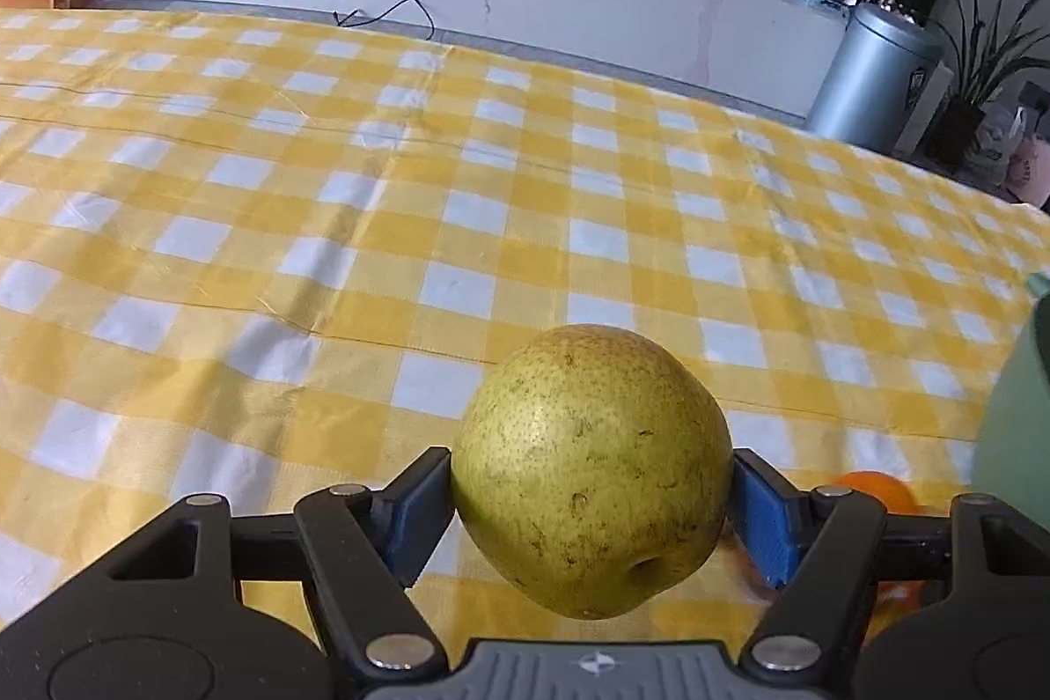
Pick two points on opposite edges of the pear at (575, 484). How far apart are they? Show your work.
Real size: about 5.7 cm
Opposite edges: (485, 555), (702, 386)
Size in the image = sqrt((702 - 485)^2 + (555 - 386)^2) = 275 px
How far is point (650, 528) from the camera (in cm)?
11.6
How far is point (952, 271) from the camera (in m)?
0.41
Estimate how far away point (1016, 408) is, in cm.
21.3
